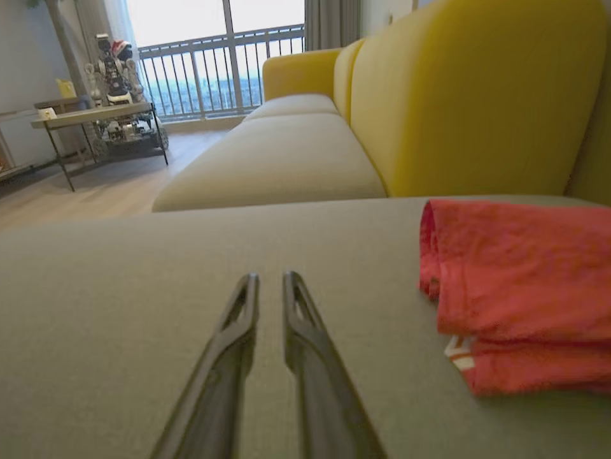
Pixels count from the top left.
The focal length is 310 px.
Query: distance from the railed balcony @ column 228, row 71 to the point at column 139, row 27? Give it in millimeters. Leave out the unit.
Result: 1147
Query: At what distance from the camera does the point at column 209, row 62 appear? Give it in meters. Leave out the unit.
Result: 3.766
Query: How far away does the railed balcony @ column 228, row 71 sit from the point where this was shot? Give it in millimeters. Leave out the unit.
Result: 3810
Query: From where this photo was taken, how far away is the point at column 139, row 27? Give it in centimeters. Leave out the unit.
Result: 362.0
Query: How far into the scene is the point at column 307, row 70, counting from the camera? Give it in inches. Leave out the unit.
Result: 109.0
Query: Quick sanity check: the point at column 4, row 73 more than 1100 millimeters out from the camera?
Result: Yep
